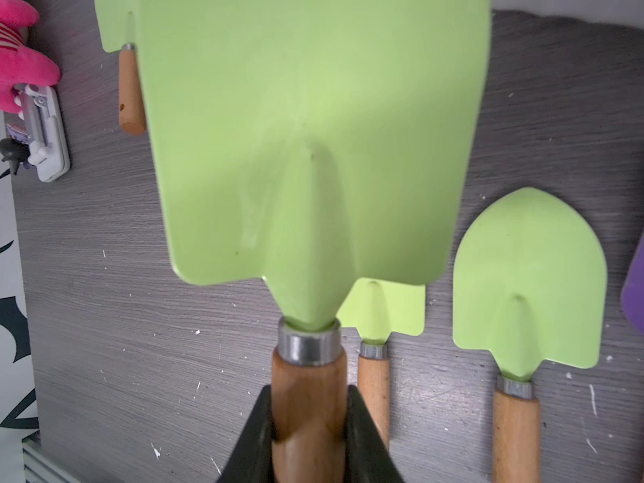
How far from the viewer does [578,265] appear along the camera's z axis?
0.157m

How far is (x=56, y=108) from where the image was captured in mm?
344

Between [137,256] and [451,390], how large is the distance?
0.343 metres

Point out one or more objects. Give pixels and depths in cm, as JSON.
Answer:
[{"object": "light green shovel", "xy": [308, 146], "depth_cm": 6.1}]

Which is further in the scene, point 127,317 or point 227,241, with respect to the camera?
point 127,317

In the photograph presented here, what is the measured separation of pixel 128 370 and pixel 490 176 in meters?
0.440

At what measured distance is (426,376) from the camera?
0.198 metres

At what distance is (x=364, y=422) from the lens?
0.243 ft

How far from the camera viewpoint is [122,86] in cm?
25.9

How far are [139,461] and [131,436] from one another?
31 millimetres

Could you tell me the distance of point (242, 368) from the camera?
265mm

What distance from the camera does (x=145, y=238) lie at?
307 mm

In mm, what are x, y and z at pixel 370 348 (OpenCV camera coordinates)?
(35, 73, 198)

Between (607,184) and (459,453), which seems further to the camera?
(459,453)

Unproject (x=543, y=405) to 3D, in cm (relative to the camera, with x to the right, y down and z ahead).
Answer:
(13.7, 9.4, 17.2)

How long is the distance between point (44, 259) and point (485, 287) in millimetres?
584

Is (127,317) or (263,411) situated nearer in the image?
(263,411)

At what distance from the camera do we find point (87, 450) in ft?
1.306
